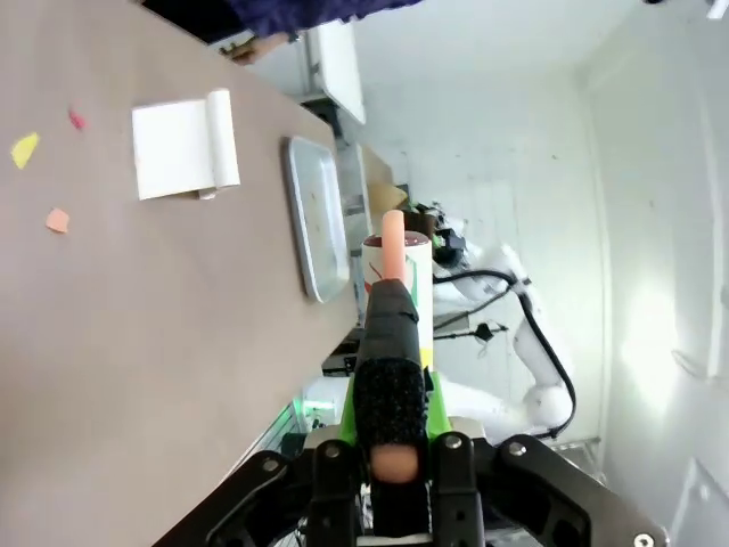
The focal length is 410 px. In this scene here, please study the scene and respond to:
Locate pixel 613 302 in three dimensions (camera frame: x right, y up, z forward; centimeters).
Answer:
(220.0, -6.8, 332.6)

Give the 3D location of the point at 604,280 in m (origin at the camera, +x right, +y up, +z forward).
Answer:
(2.249, 0.137, 3.568)

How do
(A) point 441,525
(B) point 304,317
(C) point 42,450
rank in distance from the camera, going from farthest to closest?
(B) point 304,317 → (C) point 42,450 → (A) point 441,525

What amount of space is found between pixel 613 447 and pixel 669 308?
1.726 meters

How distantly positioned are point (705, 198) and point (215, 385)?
248.2cm

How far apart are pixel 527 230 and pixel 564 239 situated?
0.380 m

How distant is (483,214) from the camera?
13.121 ft

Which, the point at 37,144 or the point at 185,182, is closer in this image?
the point at 37,144

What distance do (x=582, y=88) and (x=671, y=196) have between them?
6.162ft

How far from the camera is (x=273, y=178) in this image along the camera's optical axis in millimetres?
731

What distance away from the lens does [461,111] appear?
3801mm

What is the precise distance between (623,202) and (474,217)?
60.55 inches

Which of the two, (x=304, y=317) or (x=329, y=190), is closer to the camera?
(x=304, y=317)

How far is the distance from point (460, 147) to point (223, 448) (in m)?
3.958

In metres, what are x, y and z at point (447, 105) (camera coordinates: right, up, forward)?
(0.755, 1.922, 3.830)

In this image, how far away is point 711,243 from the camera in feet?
5.633

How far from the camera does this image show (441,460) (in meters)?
0.096

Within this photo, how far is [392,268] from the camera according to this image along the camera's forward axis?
0.578 ft

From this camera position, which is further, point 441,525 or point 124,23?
point 124,23

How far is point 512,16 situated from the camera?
2.464 meters

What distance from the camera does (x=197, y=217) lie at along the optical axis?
0.489m

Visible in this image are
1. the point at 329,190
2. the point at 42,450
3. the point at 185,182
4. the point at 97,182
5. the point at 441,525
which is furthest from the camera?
the point at 329,190

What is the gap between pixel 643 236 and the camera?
2609 millimetres
